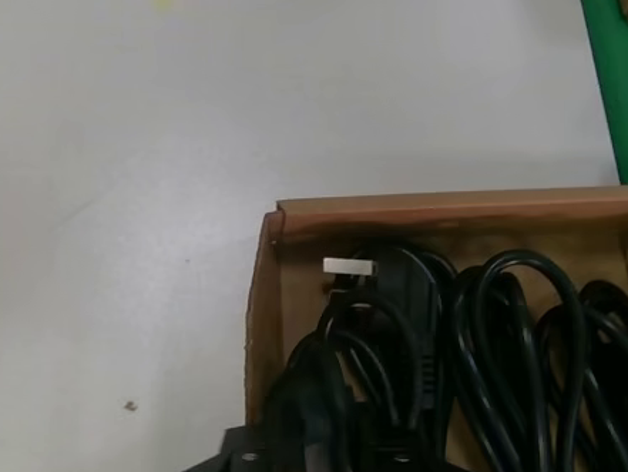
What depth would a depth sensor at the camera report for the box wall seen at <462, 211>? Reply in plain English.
Along the camera's viewing axis, the box wall seen at <462, 211> is 0.235 m out.
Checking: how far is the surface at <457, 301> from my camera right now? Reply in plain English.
The camera sees the surface at <457, 301> at a depth of 0.237 m.
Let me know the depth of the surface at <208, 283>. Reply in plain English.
Along the camera's viewing axis, the surface at <208, 283> is 0.264 m out.
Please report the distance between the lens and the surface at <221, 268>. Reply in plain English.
The depth of the surface at <221, 268> is 0.267 m.
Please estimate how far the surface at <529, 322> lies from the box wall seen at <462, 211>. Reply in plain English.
In the real scene, the surface at <529, 322> and the box wall seen at <462, 211> are separated by 0.051 m, point to point.
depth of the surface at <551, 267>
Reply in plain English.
The range from the camera to the surface at <551, 267> is 0.236 m.
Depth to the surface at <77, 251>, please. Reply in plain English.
The estimated depth of the surface at <77, 251> from the camera is 0.262 m.
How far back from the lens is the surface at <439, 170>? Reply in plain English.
The surface at <439, 170> is at a depth of 0.292 m.
